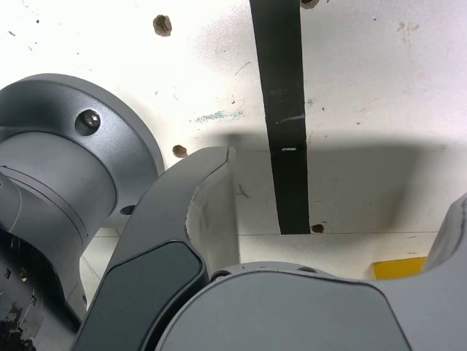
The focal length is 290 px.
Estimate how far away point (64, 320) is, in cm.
12.6
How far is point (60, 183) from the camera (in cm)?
12.7
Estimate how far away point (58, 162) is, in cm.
13.3
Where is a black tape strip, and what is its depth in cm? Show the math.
Pixel: (284, 109)
Opposite edges: (265, 117), (304, 115)
Size in pixels = √((304 - 265)² + (117 - 115)²) = 39 px
True size ≈ 2.0 cm
Depth = focal length × true size / size in pixels = 290 × 2.0 / 39 = 14.9 cm
